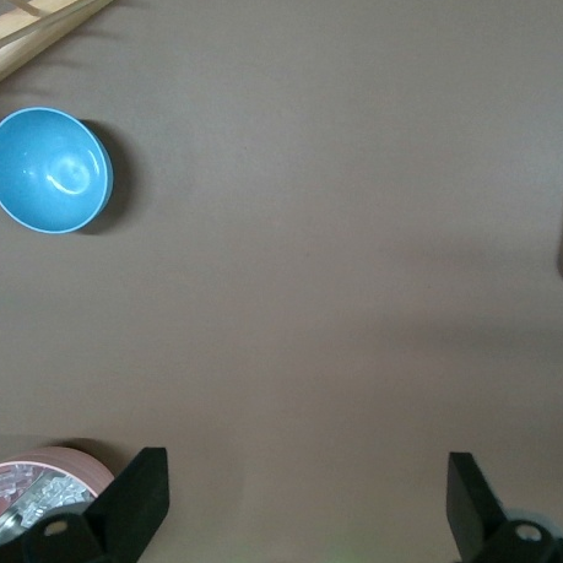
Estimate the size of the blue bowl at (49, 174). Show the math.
True size ≈ 13.4 cm
Edges: (6, 211), (87, 129)
Apparent size = √((87 − 6)² + (211 − 129)²) = 115 px
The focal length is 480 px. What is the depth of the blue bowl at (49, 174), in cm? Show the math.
Depth = focal length × true size / apparent size = 480 × 13.4 / 115 = 55.9 cm
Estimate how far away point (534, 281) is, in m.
0.601
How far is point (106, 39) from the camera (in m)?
0.538
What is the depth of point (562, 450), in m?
0.652
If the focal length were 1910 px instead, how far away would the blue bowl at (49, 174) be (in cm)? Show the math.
Depth = focal length × true size / apparent size = 1910 × 13.4 / 115 = 222.6 cm
